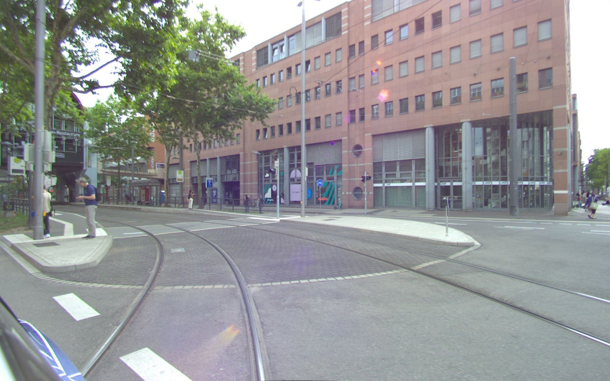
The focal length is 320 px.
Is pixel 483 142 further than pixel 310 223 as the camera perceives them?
Yes

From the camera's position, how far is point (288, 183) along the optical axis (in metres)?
37.0

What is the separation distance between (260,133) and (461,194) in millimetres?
23704

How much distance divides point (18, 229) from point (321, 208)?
79.5ft

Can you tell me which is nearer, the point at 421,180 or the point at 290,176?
the point at 421,180

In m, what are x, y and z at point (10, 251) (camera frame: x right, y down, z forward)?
(-7.91, 1.65, 8.66)

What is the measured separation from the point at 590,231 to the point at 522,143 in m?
16.0

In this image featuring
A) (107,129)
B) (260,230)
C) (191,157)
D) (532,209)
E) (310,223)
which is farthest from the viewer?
(191,157)

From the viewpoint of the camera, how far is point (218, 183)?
151 ft

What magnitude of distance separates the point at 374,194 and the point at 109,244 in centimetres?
2408

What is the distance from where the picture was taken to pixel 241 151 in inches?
1669

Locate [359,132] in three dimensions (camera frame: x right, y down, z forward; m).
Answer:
(5.71, -5.33, 30.54)

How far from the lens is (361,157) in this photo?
3031cm

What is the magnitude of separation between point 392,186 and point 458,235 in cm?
1918

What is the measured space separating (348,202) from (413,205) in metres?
6.38

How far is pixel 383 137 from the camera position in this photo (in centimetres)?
2896

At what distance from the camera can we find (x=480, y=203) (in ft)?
87.3

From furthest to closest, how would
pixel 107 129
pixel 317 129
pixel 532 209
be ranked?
pixel 107 129, pixel 317 129, pixel 532 209

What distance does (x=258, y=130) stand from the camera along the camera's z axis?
4125 cm

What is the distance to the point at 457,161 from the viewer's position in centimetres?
2787

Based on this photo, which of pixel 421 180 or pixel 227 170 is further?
pixel 227 170

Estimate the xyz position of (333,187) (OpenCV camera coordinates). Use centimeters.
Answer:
(345, -19, 3275)

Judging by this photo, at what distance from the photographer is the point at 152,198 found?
3307 centimetres
